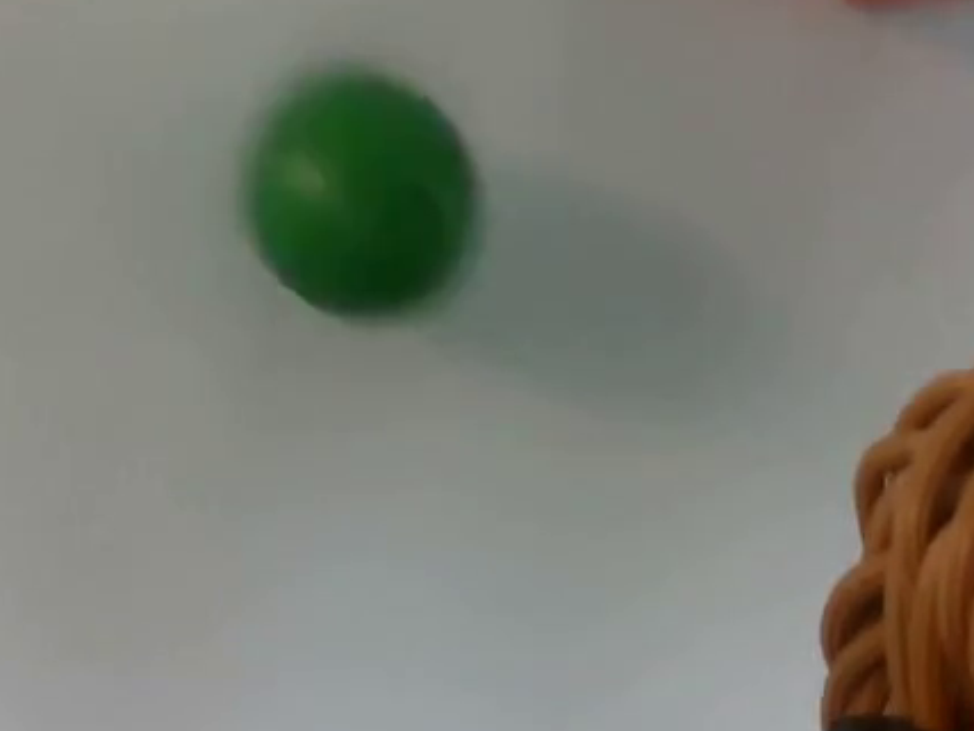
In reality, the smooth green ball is 4.4 centimeters wide.
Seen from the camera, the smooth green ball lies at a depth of 25.1 centimeters.
